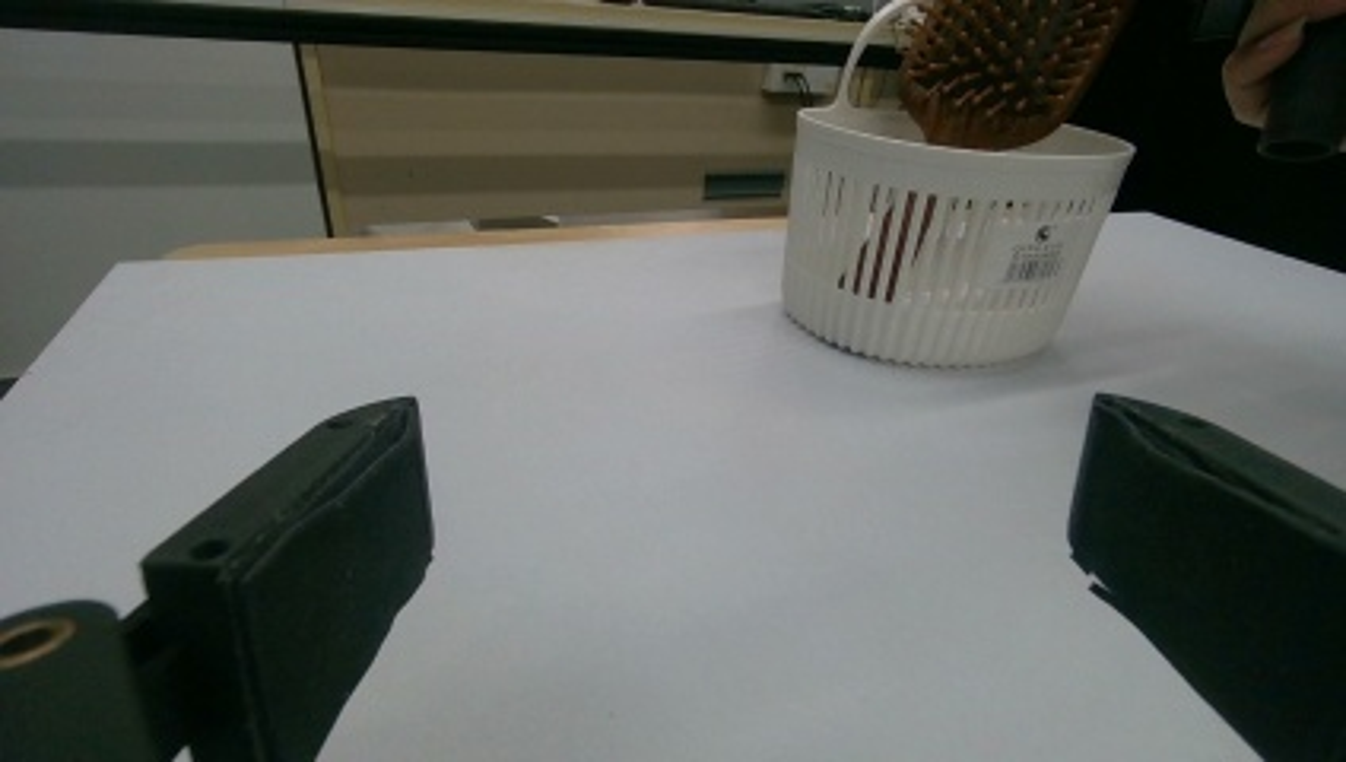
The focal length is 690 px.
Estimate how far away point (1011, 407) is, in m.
0.302
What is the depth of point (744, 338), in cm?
34.5
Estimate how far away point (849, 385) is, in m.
0.310
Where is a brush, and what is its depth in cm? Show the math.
Location: (1007, 74)
Edge pixels: (903, 74), (1093, 74)
Size in the image = 1093 - 903 = 190 px
Real size ≈ 8.3 cm
Depth = focal length · real size / size in the image = 690 · 8.3 / 190 = 30.1 cm
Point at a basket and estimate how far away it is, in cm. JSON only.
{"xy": [953, 239], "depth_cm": 29.1}
